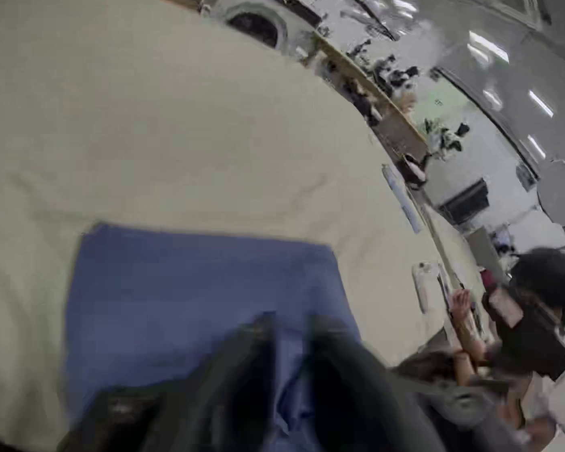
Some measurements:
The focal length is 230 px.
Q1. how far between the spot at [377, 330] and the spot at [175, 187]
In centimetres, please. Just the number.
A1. 31

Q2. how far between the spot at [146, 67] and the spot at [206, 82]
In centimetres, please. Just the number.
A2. 11

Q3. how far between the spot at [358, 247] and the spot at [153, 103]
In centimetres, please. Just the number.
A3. 36

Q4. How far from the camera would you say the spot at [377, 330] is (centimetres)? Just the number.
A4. 28

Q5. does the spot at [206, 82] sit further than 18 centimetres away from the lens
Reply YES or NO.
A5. YES

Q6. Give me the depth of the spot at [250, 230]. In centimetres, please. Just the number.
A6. 23

